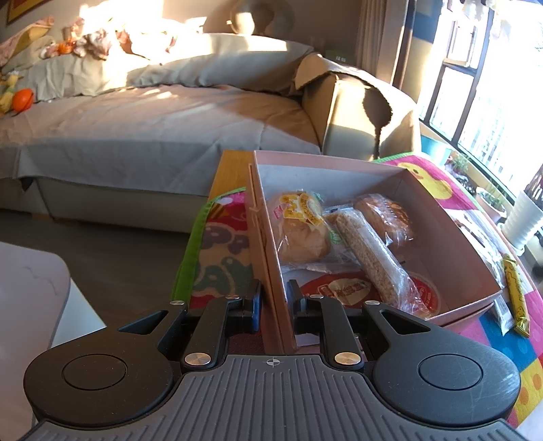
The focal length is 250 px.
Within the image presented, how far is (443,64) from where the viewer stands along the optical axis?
2.227m

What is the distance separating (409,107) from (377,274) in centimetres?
60.6

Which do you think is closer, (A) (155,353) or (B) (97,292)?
(A) (155,353)

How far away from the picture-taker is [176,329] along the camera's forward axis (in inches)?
2.95

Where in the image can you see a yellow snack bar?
(516, 295)

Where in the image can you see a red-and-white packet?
[343, 290]

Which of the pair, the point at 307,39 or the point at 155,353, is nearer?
the point at 155,353

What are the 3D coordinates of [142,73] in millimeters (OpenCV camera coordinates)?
(-644, -737, 967)

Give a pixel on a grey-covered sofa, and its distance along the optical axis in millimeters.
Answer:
[136,119], 656 millimeters

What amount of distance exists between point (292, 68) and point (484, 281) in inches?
45.42

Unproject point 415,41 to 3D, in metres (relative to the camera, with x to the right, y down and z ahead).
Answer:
(0.683, -0.874, 0.840)

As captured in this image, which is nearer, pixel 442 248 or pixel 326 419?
pixel 326 419

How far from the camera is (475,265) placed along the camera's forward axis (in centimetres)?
16.6

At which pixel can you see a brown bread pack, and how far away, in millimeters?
(387, 217), 239 millimeters

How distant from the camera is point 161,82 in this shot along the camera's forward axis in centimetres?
101.1

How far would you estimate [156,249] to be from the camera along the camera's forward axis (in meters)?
0.818

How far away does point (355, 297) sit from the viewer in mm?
188

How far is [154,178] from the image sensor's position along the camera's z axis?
2.265 feet

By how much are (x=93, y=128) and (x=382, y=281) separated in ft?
2.832

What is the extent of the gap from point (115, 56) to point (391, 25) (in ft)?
4.198

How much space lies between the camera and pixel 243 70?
3.317 feet

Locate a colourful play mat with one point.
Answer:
(221, 244)

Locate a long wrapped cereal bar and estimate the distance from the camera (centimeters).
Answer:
(373, 258), 19.3 centimeters
